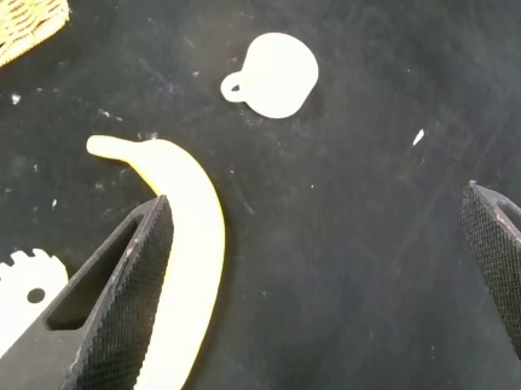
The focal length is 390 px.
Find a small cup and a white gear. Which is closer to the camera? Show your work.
Small cup: at (273, 74), depth ≈ 28.6 cm
White gear: at (21, 290), depth ≈ 22.3 cm
Depths: 22.3 < 28.6
Closer to the camera: white gear
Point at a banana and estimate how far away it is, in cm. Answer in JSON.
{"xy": [190, 266], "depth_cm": 23.3}
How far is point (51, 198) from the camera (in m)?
0.246
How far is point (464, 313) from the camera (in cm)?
31.2
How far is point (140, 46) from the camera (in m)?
0.301
